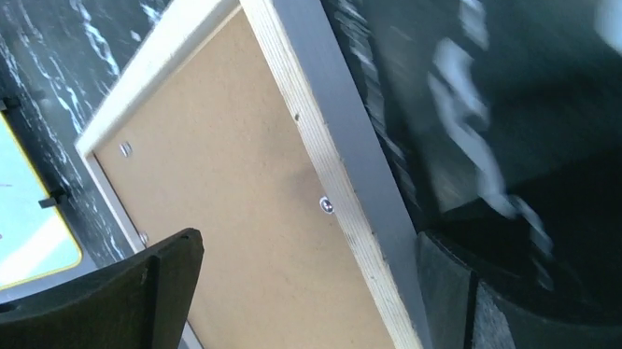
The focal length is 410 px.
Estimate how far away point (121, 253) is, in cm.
54.5
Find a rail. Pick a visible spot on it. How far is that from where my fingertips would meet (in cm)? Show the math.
Where the fingertips would meet: at (306, 237), depth ≈ 14.9 cm
Rail: at (323, 148), depth ≈ 13.8 cm
Ahead = object depth - fingertip depth = 13.8 - 14.9 = -1.1 cm
Right of the fingertips ≈ 0.6 cm
Down from the fingertips ≈ -3.2 cm
Total distance = √(ahead² + right² + down²) = √((-1.1)² + 0.6² + (-3.2)²) = 3.4 cm
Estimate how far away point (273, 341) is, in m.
0.282
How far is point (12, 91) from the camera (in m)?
0.566
